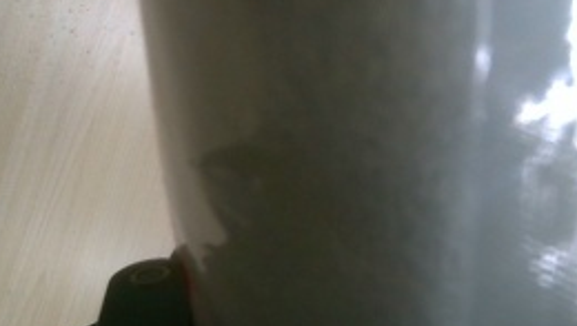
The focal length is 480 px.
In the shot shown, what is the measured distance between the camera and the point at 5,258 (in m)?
0.291

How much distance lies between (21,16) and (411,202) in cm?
22.5

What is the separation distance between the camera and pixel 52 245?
1.101ft

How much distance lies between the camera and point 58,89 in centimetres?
27.3

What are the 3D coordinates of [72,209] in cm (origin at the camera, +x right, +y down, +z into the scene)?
(-14.6, 3.2, 34.1)

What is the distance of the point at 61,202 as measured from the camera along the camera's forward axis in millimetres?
325

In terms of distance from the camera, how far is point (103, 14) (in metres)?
0.285

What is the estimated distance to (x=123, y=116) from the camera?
1.136ft

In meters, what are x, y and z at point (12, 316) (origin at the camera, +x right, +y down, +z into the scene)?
(-0.177, 0.099, 0.325)

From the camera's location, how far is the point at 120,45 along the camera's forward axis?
1.041 ft

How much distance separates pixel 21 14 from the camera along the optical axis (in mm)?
223

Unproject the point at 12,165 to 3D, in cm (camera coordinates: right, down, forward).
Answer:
(-14.2, 0.1, 26.0)

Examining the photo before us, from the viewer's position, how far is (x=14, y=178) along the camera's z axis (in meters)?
0.268
